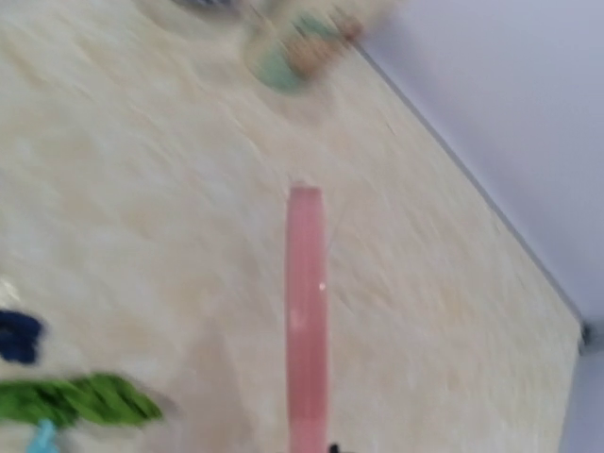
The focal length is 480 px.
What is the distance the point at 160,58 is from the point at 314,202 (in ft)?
0.940

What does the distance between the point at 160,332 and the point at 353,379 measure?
0.486ft

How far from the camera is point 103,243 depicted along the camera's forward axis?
0.929ft

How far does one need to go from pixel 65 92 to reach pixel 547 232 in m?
0.559

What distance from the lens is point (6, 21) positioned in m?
0.299

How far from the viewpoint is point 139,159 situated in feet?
1.047

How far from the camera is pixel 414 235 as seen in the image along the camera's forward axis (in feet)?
1.475

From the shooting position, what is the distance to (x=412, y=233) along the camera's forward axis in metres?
0.450

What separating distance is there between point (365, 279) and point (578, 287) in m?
0.386

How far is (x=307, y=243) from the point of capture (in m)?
0.123

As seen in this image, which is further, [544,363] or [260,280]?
[544,363]

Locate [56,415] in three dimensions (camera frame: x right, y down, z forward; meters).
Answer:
(-0.121, 0.095, 0.217)

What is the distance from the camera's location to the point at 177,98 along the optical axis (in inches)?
14.10

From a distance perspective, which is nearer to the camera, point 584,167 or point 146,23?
point 146,23

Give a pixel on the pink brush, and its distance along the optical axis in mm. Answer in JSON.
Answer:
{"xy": [306, 311], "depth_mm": 116}

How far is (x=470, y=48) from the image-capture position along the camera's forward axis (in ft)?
1.609

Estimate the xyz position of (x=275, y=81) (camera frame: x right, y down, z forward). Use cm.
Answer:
(-1.9, -12.7, 41.1)
